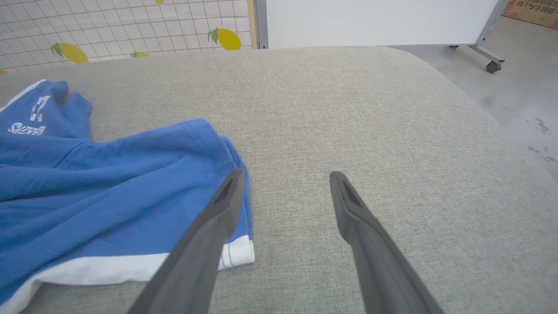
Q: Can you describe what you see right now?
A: A blue garment with white trim and white lettering lies on a beige-grey surface to the left, with two dark gripper fingers in front and a lemon-patterned grid panel and a white panel behind.
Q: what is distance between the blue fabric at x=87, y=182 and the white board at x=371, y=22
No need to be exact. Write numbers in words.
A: one hundred nineteen centimetres
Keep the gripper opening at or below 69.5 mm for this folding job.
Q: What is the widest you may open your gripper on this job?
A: You may open it to 69.5 mm at most.
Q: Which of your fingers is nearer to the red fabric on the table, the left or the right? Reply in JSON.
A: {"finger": "left", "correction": "the fabric is blue with a white band, not red"}
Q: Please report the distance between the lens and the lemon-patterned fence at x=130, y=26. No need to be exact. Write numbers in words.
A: seventy-three centimetres
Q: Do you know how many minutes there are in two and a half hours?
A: Two and a half hours is 150 minutes.
